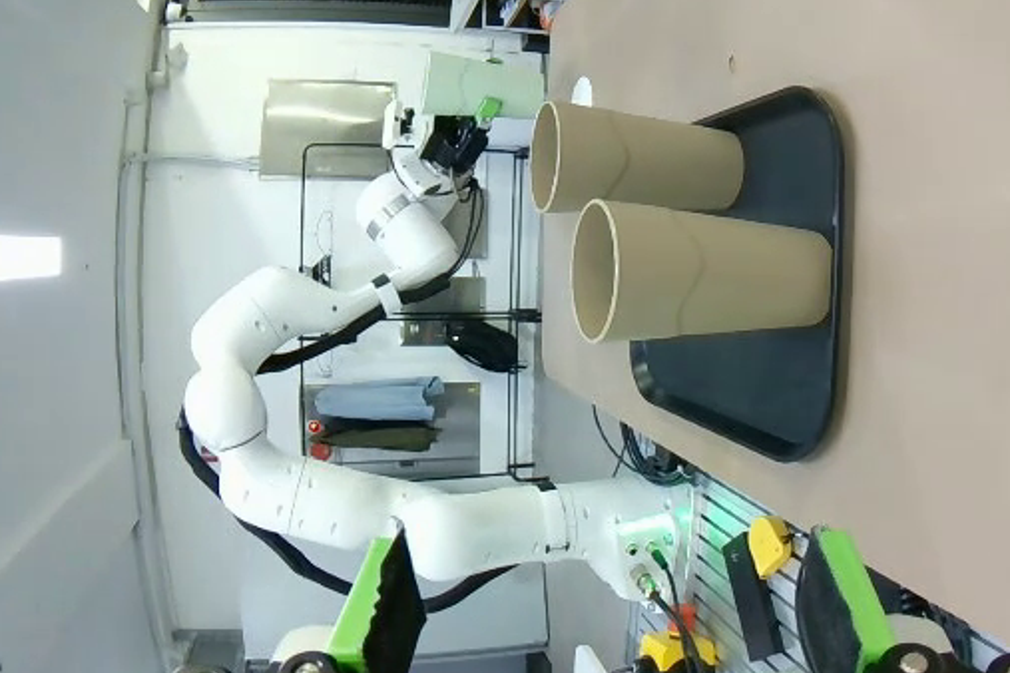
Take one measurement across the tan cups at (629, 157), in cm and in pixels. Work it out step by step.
Physical size ≈ 17.2 cm
Edges: (530, 157), (744, 157)
Size in the image = 744 - 530 = 214 px
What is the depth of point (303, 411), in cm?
373.5
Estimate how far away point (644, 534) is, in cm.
95.8
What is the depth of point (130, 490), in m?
3.44
